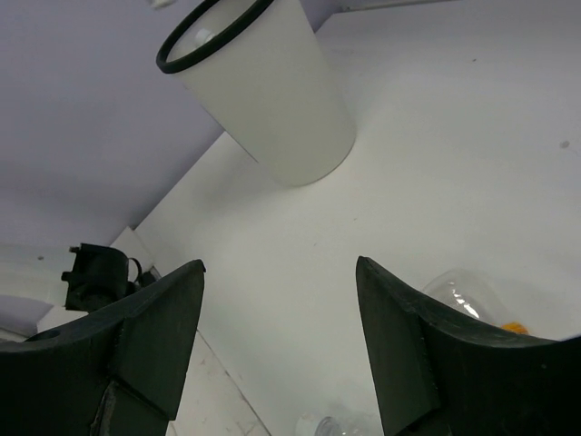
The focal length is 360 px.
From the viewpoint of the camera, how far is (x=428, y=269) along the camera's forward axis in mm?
366

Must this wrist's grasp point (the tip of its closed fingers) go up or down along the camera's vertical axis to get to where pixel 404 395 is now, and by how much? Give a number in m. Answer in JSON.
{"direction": "down", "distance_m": 0.024}

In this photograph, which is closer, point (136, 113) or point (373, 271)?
point (373, 271)

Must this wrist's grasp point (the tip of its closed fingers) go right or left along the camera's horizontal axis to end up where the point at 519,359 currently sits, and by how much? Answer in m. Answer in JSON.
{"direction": "right", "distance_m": 0.033}

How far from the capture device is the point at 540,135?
386mm

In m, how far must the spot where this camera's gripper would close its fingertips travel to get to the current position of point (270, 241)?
0.36

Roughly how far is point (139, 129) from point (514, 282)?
68.7 cm

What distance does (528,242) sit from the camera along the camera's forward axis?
1.082 ft

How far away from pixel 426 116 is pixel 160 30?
519 mm

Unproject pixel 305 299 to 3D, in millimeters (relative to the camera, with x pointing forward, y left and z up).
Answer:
(424, -16, -93)

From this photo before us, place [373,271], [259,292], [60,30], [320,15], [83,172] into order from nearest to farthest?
[373,271]
[259,292]
[60,30]
[83,172]
[320,15]

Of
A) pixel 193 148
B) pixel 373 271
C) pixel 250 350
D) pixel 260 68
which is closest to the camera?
pixel 373 271

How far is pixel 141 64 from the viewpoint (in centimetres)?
67.6

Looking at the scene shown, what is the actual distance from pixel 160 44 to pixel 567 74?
2.156 ft

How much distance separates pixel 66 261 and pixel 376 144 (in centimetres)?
43.9

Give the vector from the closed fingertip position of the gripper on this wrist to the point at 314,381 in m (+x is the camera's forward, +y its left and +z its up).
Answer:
(0.211, -0.028, -0.142)

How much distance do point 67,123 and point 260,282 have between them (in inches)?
18.74

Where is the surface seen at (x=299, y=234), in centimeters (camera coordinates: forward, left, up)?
(49.1, -0.9, -1.9)

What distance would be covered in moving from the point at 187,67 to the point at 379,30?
46.7 cm

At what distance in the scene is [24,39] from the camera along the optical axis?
56.8cm

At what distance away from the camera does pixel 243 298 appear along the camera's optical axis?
47.6 centimetres

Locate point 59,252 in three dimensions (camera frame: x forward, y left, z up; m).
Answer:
(0.450, 0.295, -0.041)

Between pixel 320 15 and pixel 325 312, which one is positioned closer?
pixel 325 312

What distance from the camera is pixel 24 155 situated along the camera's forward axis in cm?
62.3

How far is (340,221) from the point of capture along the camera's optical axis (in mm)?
466

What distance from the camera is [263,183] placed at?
0.60 m

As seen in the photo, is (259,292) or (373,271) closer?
(373,271)
